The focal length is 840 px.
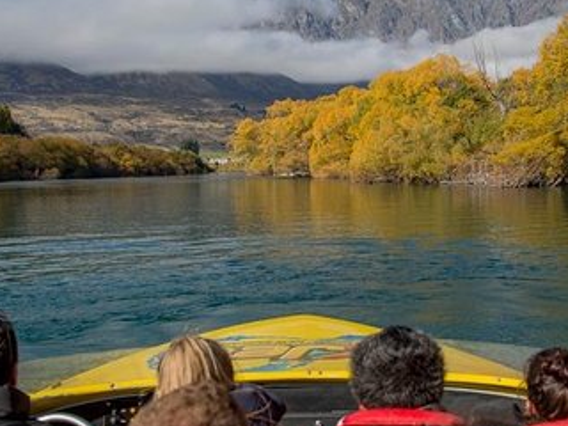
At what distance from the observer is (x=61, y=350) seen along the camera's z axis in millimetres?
12880

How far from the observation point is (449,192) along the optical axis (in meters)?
53.4

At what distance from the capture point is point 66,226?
33.1 metres

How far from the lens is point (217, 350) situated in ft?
12.4

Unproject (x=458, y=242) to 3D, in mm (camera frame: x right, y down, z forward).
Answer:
(5061, 846, 24306)

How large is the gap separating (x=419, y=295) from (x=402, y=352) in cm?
1292

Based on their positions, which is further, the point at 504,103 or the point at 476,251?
the point at 504,103

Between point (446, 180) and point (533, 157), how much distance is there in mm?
13422

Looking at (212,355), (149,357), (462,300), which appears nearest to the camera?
(212,355)

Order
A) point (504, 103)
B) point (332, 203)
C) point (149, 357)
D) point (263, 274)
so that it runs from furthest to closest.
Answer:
point (504, 103) > point (332, 203) > point (263, 274) > point (149, 357)

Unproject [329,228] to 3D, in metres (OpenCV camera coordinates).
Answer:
(1.65, 0.55, 30.59)

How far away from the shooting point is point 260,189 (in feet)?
233

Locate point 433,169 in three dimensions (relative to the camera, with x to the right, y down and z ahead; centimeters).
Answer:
(1214, -352, 6785)

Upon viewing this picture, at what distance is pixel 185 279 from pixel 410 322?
6.67m

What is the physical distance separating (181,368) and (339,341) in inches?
147

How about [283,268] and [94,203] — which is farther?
[94,203]

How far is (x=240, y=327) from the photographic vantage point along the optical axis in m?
8.34

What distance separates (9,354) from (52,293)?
14.3 metres

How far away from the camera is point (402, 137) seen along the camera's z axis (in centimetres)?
7213

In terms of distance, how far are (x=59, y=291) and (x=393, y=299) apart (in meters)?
6.87

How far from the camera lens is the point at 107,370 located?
20.5ft

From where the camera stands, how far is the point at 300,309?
1540cm

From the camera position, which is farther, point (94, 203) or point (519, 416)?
point (94, 203)
